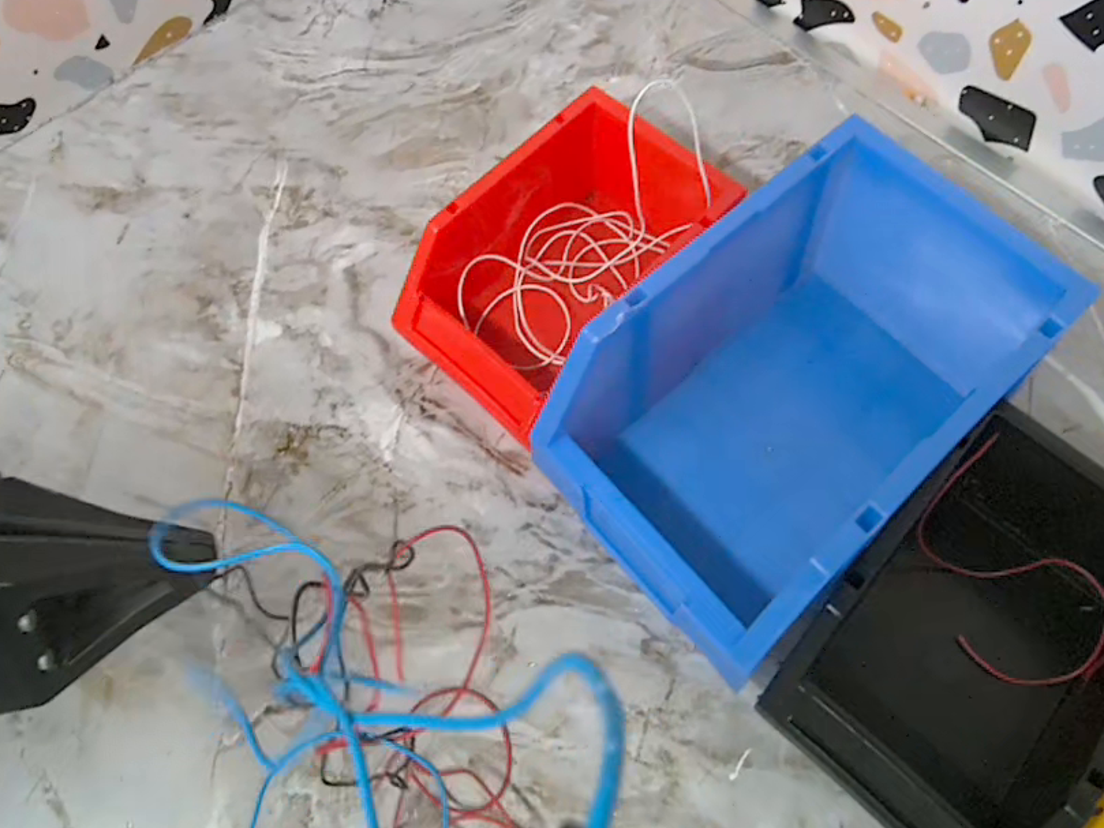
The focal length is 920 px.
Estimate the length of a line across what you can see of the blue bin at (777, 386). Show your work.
Physical size ≈ 24.9 cm
Edge pixels: (618, 558), (956, 186)
Size in the image = √((956 − 618)² + (558 − 186)²) = 503 px
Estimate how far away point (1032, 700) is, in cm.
45.4
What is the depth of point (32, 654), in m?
0.318
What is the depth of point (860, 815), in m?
0.432
